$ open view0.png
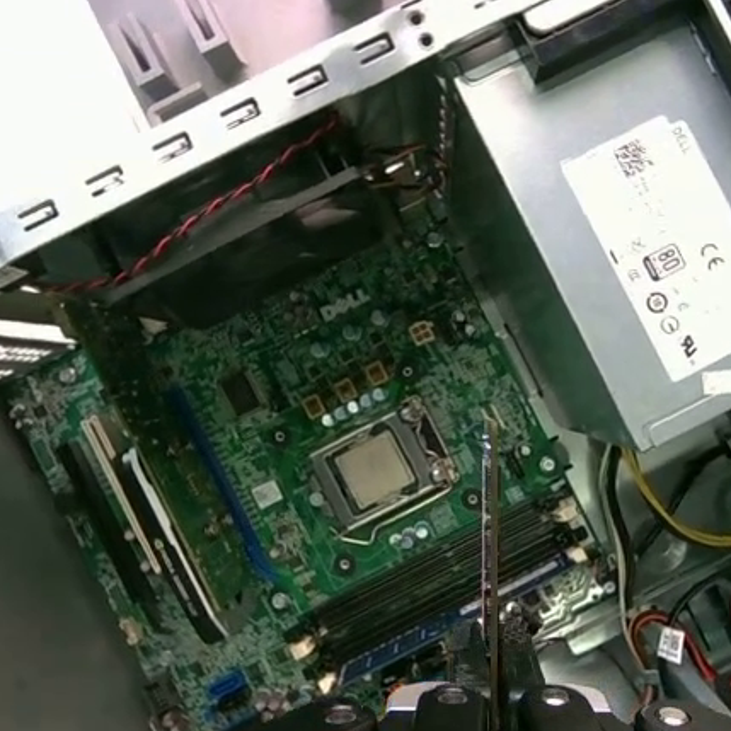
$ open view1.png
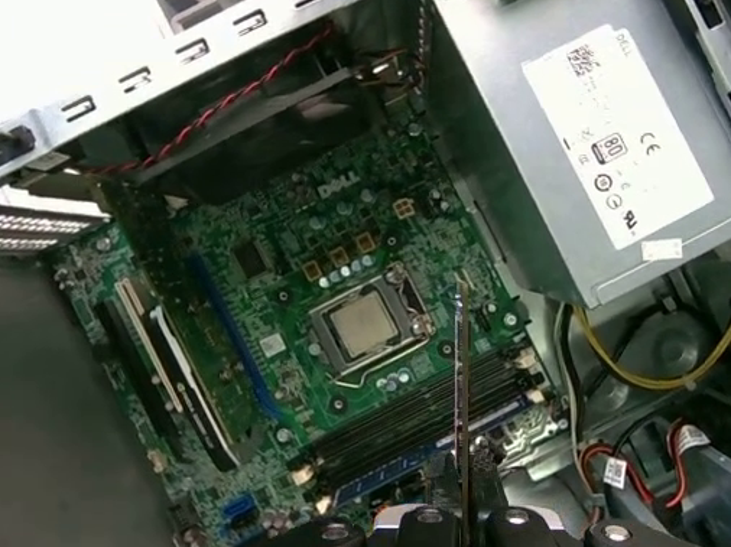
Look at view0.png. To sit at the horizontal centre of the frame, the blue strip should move right.
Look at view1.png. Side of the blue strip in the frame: left.
